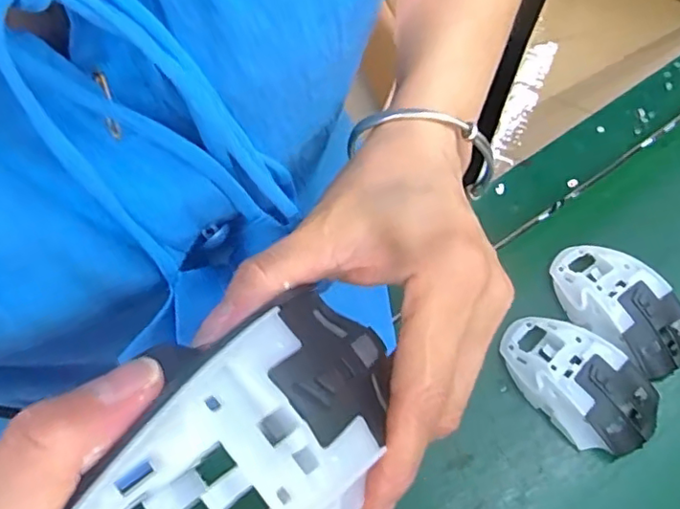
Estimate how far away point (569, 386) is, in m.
0.401
